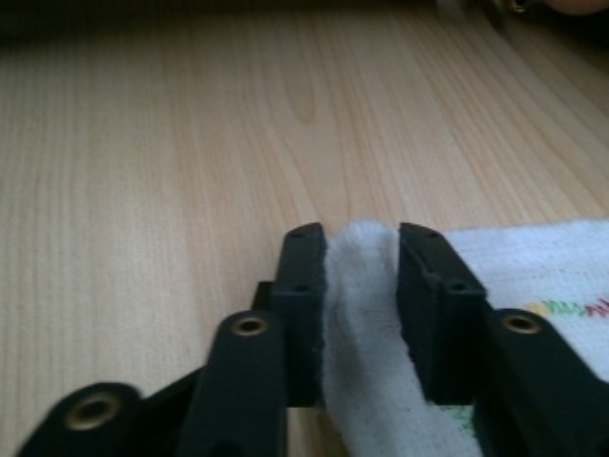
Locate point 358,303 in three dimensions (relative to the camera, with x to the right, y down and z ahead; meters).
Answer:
(0.012, 0.017, 0.091)

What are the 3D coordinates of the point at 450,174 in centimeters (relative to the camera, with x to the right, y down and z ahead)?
(4.7, -1.8, 13.2)

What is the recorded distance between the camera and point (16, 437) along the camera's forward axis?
0.094 meters

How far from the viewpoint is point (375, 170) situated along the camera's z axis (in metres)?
0.131

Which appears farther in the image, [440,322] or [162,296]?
[162,296]

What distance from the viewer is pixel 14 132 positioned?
12.9 centimetres

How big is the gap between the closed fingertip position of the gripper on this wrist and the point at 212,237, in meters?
0.041

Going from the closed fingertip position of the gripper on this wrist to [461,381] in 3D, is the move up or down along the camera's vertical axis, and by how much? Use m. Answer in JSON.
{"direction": "down", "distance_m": 0.020}

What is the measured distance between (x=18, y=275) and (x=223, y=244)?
53 mm

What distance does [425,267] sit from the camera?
0.251 ft

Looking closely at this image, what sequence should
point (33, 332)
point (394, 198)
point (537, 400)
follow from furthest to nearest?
point (394, 198) → point (33, 332) → point (537, 400)

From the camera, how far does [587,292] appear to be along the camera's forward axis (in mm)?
95

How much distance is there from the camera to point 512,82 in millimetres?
152

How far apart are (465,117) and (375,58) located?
0.131ft

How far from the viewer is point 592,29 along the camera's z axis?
0.535 feet

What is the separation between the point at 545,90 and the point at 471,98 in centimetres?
3.1

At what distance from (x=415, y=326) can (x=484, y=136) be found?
8.9 centimetres

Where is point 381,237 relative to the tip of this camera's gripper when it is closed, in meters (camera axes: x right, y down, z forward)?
(0.004, -0.004, -0.014)

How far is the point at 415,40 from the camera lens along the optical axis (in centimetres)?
15.8

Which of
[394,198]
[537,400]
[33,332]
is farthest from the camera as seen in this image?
[394,198]

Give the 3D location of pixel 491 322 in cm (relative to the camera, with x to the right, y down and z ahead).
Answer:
(3.0, 1.5, 6.5)

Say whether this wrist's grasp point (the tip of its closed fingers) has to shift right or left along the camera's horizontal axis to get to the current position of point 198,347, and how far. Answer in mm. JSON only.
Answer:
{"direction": "left", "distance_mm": 41}

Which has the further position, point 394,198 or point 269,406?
point 394,198

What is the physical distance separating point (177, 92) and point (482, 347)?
0.121 meters

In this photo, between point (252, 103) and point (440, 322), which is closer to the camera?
point (440, 322)

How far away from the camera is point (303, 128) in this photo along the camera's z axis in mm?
136

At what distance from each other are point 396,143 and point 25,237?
112 millimetres
